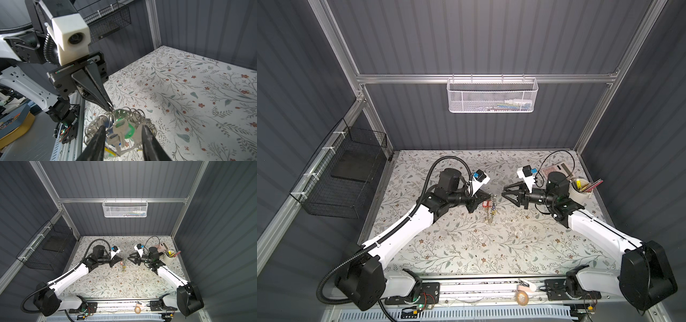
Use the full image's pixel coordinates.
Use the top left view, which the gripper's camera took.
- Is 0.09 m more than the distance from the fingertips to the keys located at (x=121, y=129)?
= yes
